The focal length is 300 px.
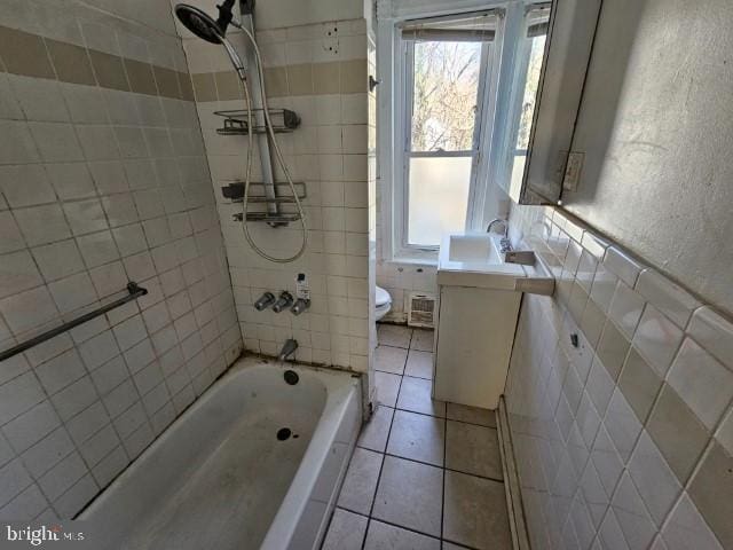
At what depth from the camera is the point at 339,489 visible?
1.33 m

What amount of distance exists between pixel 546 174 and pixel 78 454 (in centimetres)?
174

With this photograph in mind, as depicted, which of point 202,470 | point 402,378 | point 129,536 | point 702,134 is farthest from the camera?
point 402,378

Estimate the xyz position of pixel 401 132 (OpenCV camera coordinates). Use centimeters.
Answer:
(25, -100, 213)

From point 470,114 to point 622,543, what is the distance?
2147 mm

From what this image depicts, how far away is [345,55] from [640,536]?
4.72 ft

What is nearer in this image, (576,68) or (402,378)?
(576,68)

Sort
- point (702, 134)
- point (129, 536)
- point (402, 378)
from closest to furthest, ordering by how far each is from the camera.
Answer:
point (702, 134) < point (129, 536) < point (402, 378)

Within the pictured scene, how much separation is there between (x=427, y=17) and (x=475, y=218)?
4.24ft

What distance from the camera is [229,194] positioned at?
1.21 metres

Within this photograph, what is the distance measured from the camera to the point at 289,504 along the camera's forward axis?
960mm

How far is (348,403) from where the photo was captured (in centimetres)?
136

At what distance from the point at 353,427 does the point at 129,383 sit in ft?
3.10

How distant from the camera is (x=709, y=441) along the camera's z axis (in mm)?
396

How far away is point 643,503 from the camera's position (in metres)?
0.51

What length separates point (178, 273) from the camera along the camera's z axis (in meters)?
1.24

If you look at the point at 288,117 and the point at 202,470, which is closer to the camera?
the point at 288,117

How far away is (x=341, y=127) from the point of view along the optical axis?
1139 millimetres

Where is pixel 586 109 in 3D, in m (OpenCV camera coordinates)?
(0.59, -0.44, 0.81)

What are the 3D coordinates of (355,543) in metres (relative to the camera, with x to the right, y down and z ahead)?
(-0.04, 1.04, 1.16)

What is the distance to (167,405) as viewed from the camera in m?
1.25

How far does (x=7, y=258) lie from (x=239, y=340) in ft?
3.31
